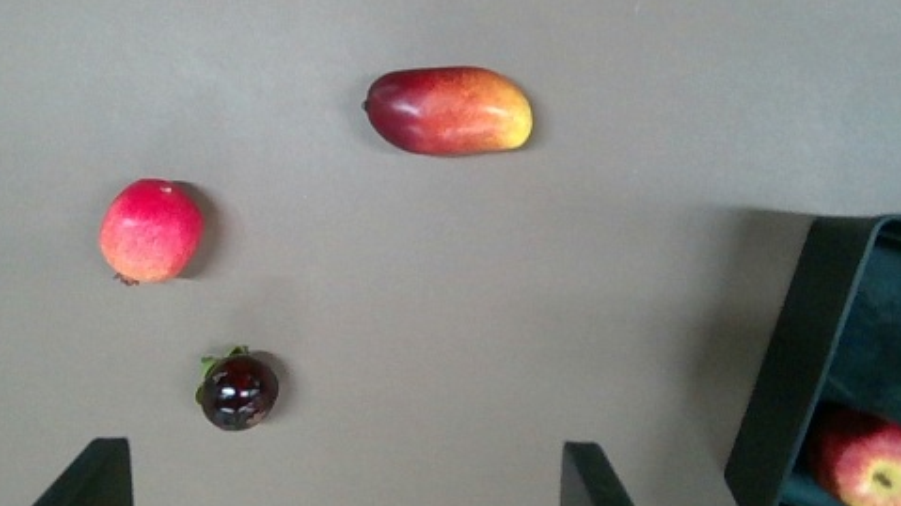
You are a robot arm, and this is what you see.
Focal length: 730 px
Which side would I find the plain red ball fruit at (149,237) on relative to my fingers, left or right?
left
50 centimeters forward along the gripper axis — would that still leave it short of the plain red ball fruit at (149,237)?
no
